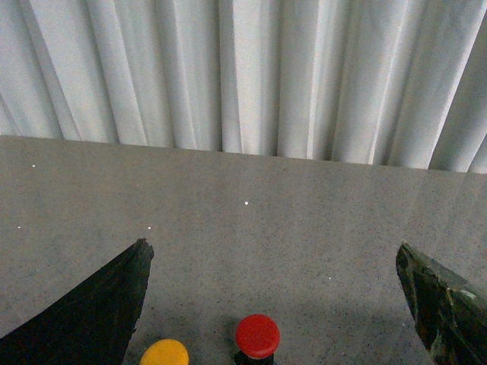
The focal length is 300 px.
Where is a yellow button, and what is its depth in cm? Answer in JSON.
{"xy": [166, 351], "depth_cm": 24.6}
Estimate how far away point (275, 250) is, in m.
0.448
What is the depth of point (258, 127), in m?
0.687
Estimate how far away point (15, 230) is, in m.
0.489
